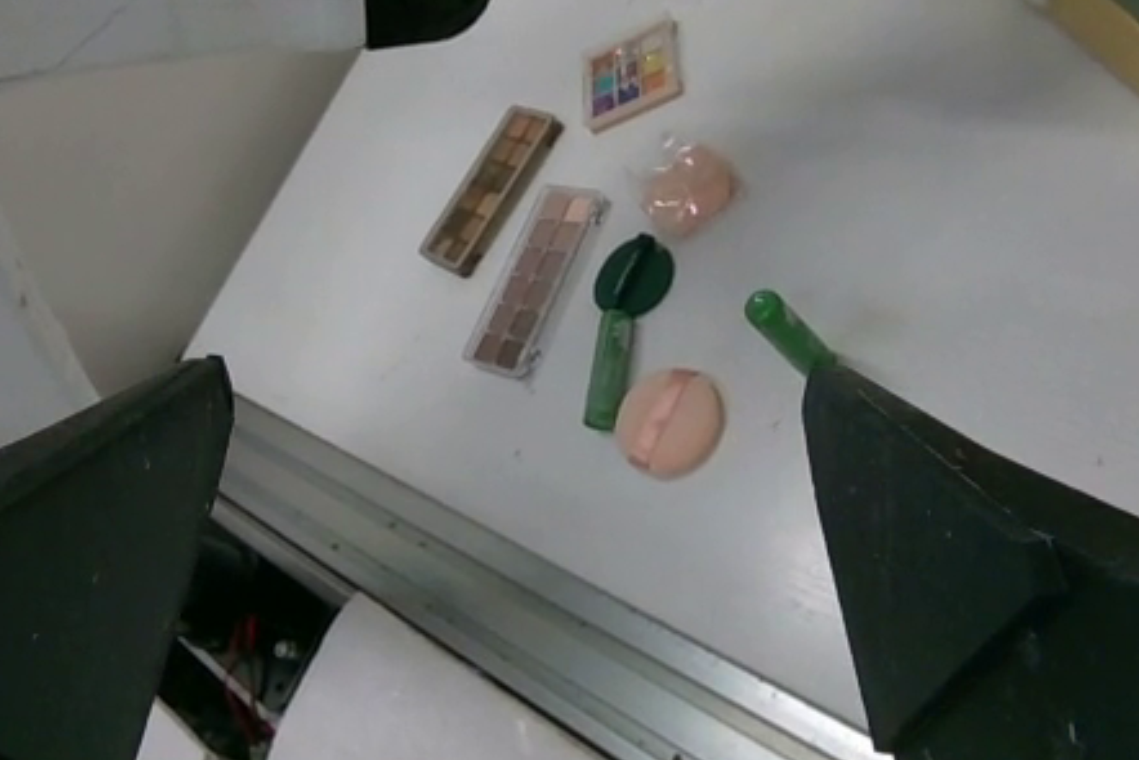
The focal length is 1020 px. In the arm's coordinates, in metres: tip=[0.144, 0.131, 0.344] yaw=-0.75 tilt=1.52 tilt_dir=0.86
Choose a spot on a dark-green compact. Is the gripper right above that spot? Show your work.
Dark-green compact: pixel (630, 271)
Going straight down, the gripper lands at: (1075, 749)
Offset right in the image ≈ -0.167 m
Offset up in the image ≈ 0.272 m
Image right, in the arm's axes = (cos(yaw), sin(yaw)) = (cos(-0.75), sin(-0.75)) = (0.732, -0.682)
Image up, in the arm's axes = (-sin(yaw), cos(yaw)) = (0.682, 0.732)
Move = offset right × image right + offset up × image up = -0.167 × (0.732, -0.682) + 0.272 × (0.682, 0.732) = (0.063, 0.313) m
Goal = tip + move = (0.144, 0.131) + (0.063, 0.313) = (0.207, 0.444) m
Distance to move = √(0.063² + 0.313²) = 0.319 m
Lined up (within 0.02 m)? 0.319 ≥ 0.02, so no
